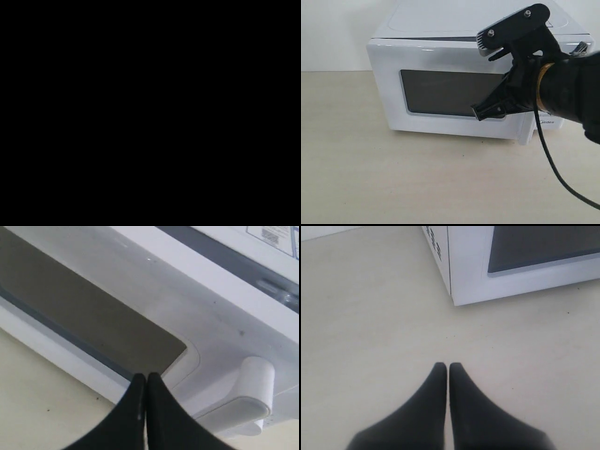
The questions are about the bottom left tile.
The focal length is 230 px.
Looking through the camera, pixel (51, 428) is about 30 centimetres away.
The depth of the handle seen at (255, 384) is 14 centimetres.
Between pixel (78, 380) and pixel (259, 233), the object deeper in the scene is pixel (78, 380).
When pixel (227, 250) and pixel (63, 392) are compared by distance to the camera, the closer is pixel (227, 250).
Taking depth into account, the handle seen at (255, 384) and pixel (246, 257) are 9 centimetres apart.
Pixel (220, 387) is at a depth of 19 centimetres.
